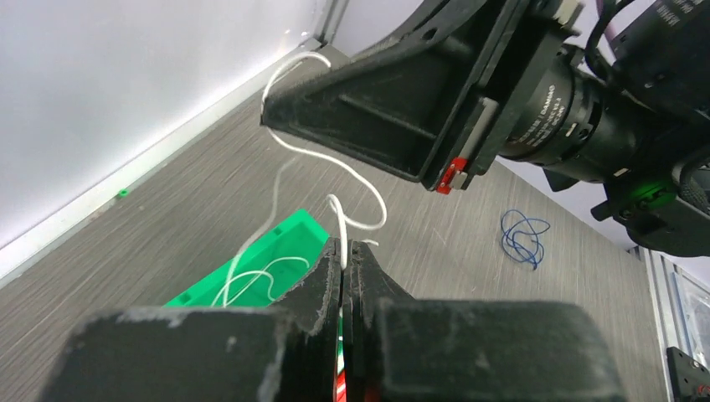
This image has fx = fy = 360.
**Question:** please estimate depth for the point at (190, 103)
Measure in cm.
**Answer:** 44

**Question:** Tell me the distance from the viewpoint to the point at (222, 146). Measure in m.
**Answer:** 0.43

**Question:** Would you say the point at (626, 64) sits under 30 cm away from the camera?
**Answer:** Yes

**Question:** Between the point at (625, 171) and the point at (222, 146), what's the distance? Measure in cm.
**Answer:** 39

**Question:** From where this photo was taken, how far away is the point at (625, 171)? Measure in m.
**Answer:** 0.20

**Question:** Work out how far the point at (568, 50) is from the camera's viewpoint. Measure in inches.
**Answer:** 7

